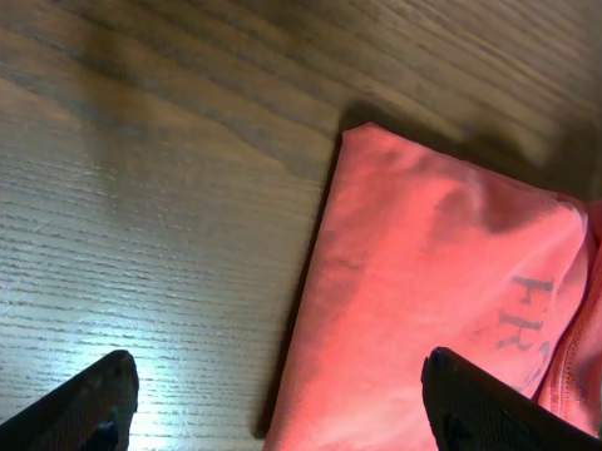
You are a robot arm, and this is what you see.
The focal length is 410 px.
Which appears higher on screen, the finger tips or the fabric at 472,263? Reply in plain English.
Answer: The fabric at 472,263 is higher in the picture.
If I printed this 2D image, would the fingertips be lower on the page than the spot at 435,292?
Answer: Yes.
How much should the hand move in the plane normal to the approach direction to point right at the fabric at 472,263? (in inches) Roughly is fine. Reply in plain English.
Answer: Aligning the claw with the fabric at 472,263 in the end effector's frame takes 4 inches right and 1 inch down.
